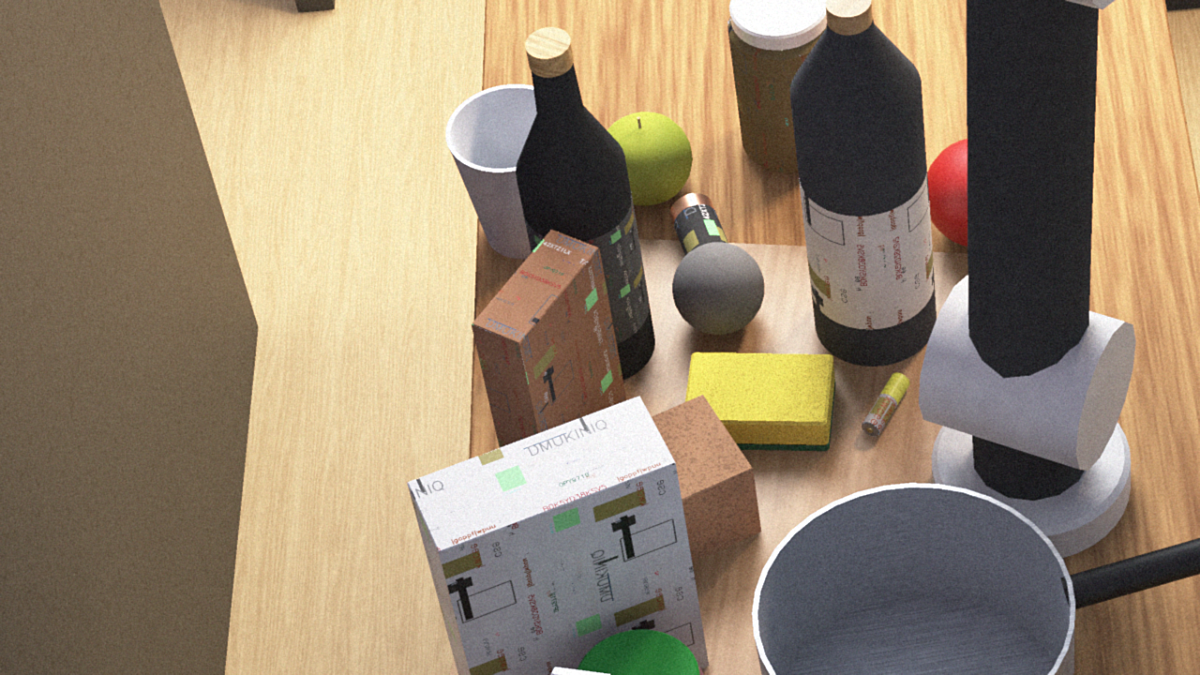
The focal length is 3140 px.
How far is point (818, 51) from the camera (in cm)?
206.6
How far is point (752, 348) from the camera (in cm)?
226.5
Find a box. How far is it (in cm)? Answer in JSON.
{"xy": [549, 342], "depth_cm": 208.7}
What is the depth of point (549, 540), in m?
1.932
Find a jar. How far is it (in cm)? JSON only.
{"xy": [770, 72], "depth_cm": 229.6}
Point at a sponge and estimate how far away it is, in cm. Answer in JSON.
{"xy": [768, 397], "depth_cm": 219.1}
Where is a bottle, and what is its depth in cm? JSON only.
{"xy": [864, 190], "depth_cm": 210.7}
